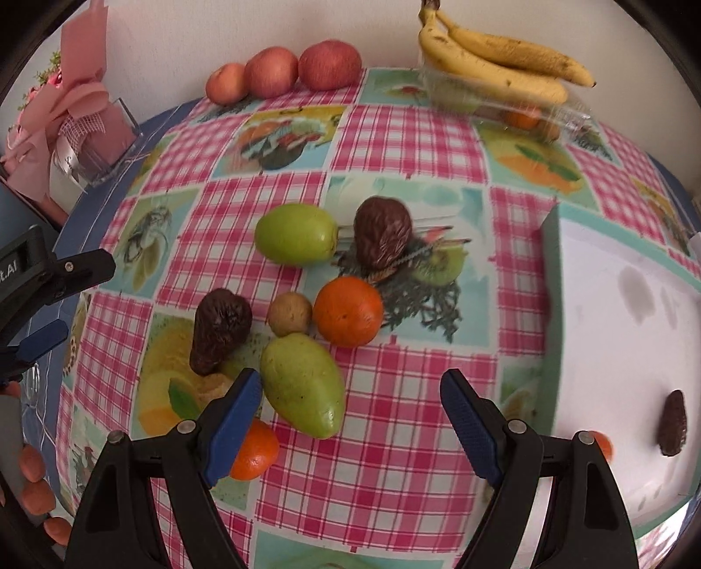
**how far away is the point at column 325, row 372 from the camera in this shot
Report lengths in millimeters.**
115 millimeters

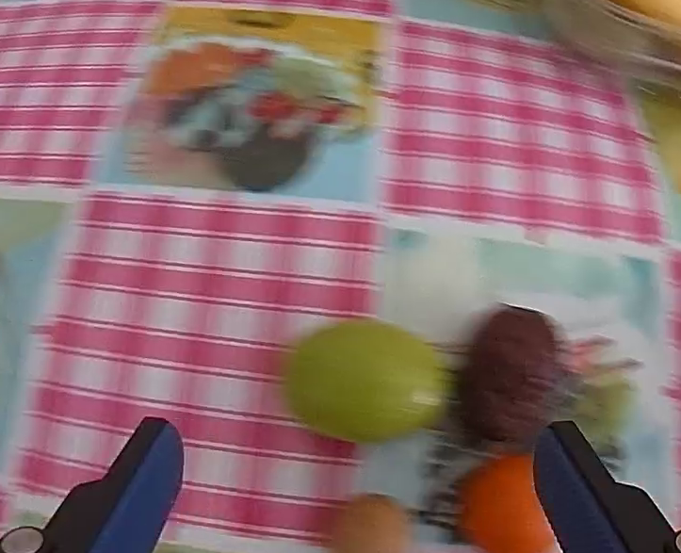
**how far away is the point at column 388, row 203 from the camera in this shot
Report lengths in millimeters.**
225 millimeters

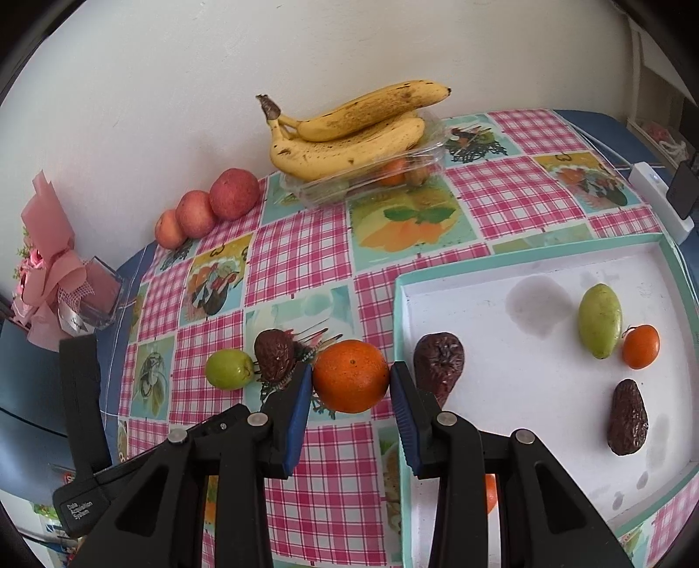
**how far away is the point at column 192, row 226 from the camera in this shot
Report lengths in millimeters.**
354 millimeters

